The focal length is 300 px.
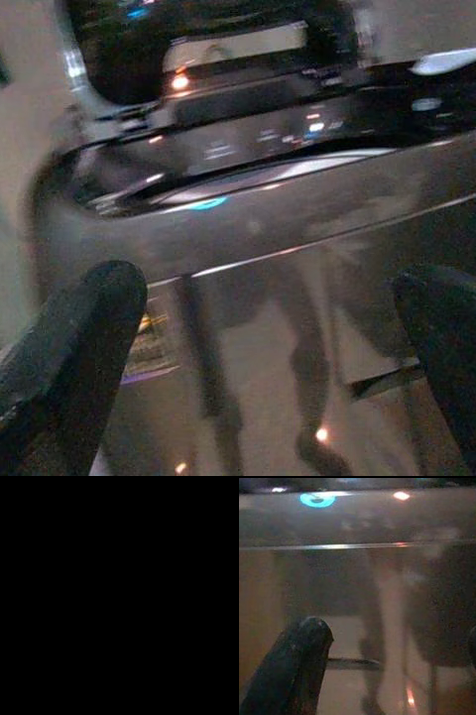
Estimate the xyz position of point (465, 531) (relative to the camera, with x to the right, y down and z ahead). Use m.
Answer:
(0.095, -0.057, 0.258)

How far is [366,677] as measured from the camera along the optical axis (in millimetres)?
323

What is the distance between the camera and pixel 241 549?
26.9cm

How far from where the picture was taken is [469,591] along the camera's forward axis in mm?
279

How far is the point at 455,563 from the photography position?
268 millimetres

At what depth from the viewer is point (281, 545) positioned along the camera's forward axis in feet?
0.874

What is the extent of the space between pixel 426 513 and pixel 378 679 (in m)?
0.182

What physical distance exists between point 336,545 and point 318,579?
0.037 metres

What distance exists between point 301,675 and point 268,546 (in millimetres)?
216

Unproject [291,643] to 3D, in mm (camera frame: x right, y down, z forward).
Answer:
(-17, 12, 79)

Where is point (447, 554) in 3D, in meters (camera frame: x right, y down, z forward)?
(0.081, -0.038, 0.265)

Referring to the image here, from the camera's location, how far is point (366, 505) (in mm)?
250

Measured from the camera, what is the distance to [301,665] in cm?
7.2

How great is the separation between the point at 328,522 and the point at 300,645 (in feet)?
0.631

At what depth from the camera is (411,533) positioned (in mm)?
258

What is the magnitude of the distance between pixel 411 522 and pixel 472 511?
5.4 centimetres

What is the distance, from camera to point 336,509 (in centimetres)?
25.1
